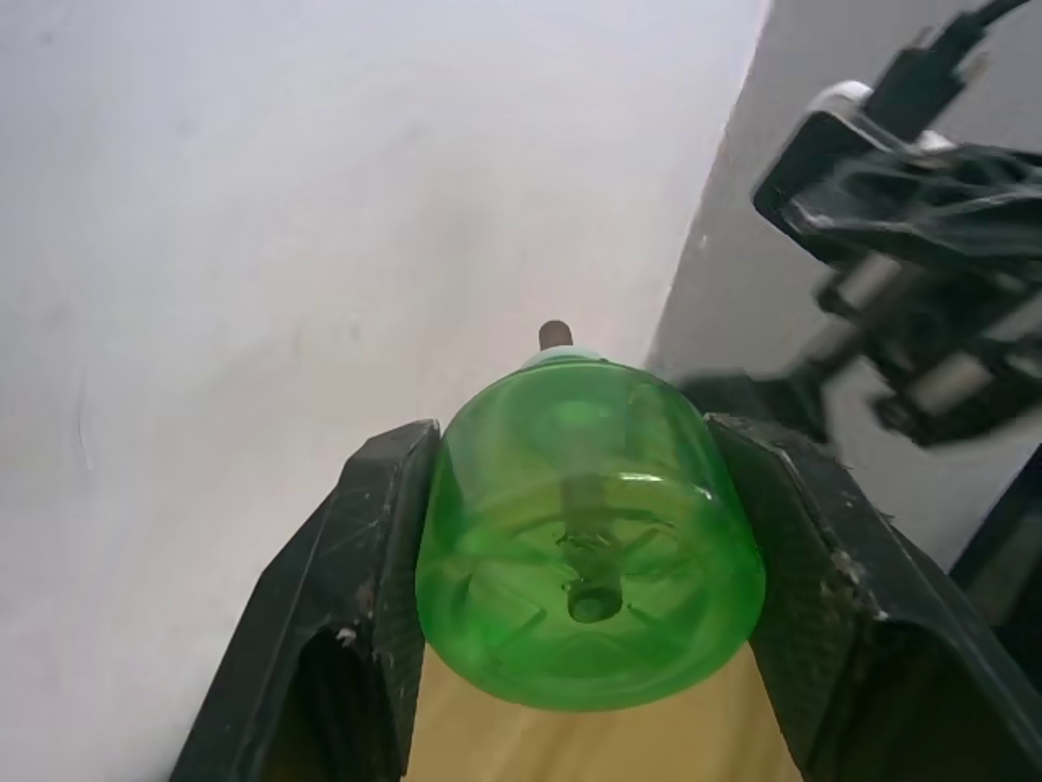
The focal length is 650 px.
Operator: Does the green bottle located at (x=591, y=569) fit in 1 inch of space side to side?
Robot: No
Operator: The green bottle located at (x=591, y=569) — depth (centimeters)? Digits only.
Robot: 7.9
